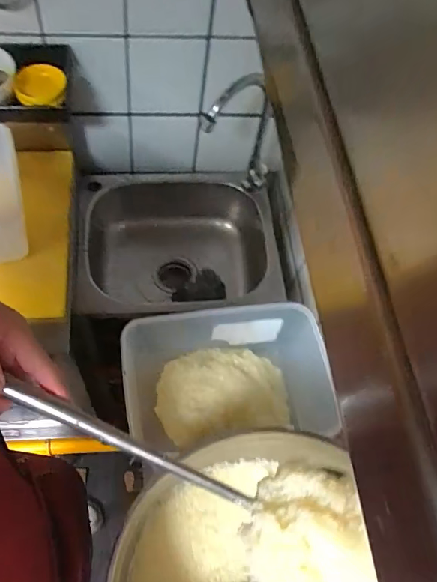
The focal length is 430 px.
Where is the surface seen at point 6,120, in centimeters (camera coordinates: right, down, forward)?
(-38.6, -30.0, 81.4)

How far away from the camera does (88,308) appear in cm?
83.4

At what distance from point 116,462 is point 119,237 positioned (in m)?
0.730

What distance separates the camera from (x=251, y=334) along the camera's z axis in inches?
28.66

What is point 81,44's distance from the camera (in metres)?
0.877

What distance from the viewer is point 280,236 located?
1103 millimetres

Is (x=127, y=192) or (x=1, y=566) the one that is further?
(x=127, y=192)

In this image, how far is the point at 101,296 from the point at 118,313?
0.052 meters

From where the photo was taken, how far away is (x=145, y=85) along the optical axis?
1.032 meters

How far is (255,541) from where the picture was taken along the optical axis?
320mm

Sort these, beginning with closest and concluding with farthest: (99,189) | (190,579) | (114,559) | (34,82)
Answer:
(114,559)
(190,579)
(34,82)
(99,189)

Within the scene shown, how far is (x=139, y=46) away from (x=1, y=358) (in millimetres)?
786

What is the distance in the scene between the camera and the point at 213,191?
1072mm

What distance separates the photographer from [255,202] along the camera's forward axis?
3.529ft

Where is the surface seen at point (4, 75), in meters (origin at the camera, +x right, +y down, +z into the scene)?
(-0.384, -0.375, 0.817)

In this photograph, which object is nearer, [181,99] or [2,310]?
[2,310]

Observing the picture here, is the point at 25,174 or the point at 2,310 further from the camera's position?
the point at 25,174

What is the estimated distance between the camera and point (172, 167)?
111.7 centimetres

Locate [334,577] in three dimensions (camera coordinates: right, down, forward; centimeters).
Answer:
(8.4, 20.5, 29.0)

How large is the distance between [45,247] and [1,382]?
622 millimetres

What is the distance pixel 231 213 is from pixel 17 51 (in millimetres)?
532

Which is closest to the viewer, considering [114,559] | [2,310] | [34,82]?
[2,310]

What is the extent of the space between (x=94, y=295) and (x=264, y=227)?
45.9cm
